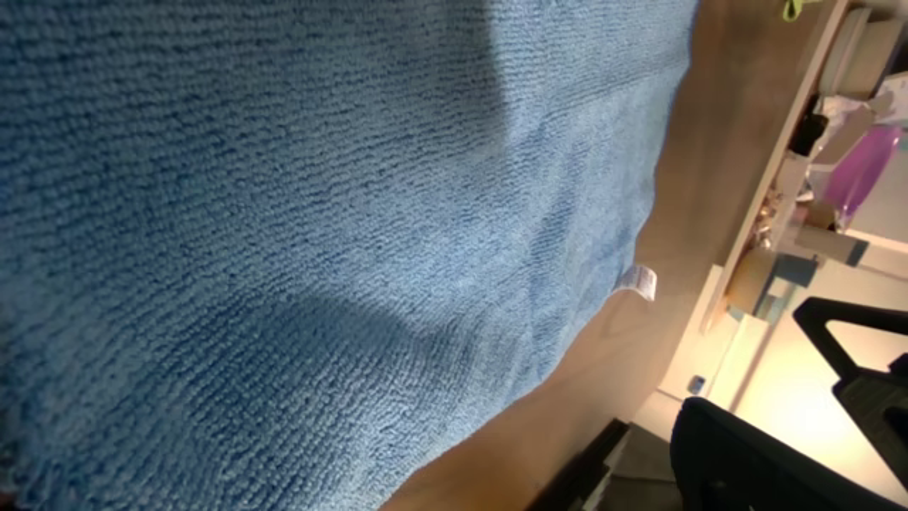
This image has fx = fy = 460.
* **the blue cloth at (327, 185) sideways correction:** Left 26 millimetres
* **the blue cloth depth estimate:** 96 millimetres
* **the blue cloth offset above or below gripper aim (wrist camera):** Up 43 millimetres
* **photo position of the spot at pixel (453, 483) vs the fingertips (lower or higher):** Lower
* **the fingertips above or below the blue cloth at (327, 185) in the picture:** Below
